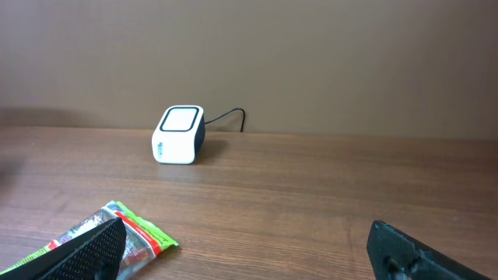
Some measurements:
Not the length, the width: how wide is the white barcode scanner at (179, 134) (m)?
About 0.105 metres
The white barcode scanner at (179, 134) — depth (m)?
About 0.497 metres
